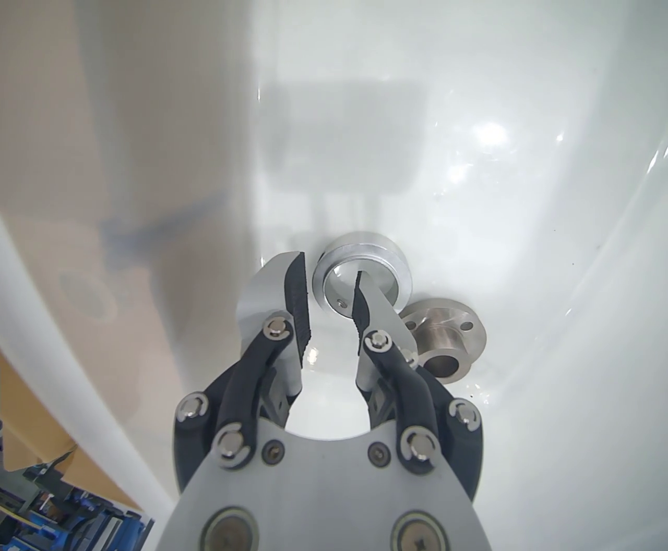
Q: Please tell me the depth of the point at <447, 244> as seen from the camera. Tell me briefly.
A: The point at <447, 244> lies at roughly 0.120 metres from the camera.
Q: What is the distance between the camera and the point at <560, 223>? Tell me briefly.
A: Along the camera's viewing axis, the point at <560, 223> is 0.108 metres out.
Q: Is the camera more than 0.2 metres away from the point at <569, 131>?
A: Nope
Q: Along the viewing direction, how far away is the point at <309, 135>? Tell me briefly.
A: The distance between the lens and the point at <309, 135> is 0.104 metres.
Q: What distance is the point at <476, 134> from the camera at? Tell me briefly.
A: Relative to the camera, the point at <476, 134> sits at a depth of 0.096 metres.
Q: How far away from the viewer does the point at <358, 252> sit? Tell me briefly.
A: Looking through the camera, the point at <358, 252> is about 0.120 metres away.
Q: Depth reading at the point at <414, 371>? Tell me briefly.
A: The camera is separated from the point at <414, 371> by 0.081 metres.
